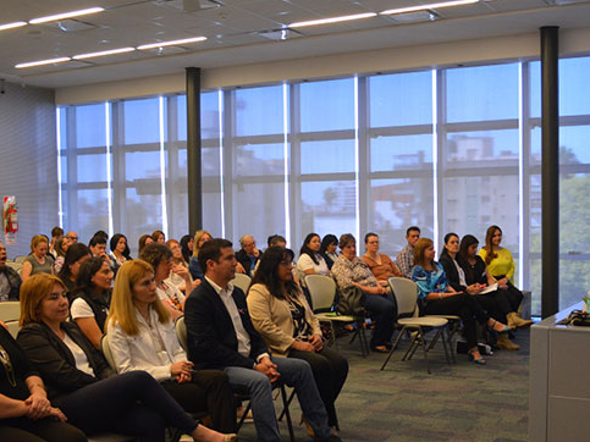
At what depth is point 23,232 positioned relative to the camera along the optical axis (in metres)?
13.9

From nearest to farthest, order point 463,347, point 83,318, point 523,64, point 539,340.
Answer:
point 539,340
point 83,318
point 463,347
point 523,64

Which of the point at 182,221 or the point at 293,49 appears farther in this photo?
the point at 182,221

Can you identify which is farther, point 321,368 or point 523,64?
point 523,64

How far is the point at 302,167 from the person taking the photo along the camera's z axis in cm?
1228

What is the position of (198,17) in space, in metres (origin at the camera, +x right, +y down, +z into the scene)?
(-1.18, -2.50, 9.28)

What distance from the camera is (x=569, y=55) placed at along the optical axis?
9799mm

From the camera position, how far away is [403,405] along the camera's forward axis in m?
5.58

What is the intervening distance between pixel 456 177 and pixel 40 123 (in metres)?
8.11

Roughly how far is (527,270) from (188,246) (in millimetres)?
4861

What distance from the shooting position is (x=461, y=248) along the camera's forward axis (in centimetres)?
814

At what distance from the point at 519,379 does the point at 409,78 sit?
607 centimetres

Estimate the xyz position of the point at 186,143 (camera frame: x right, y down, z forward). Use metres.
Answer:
(-1.92, -1.37, 13.33)

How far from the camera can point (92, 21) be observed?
30.9 ft

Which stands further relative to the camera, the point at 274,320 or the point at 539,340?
the point at 274,320

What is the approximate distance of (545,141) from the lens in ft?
31.4

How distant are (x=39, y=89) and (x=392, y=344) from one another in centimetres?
923

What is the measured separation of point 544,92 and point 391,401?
550cm

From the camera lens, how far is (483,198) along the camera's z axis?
10.7 m

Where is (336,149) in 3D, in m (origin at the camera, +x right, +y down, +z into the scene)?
(0.68, -1.15, 11.96)

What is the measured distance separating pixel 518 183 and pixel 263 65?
457cm

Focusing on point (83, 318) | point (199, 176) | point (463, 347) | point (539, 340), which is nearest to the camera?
point (539, 340)

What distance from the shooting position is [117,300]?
3.85 meters
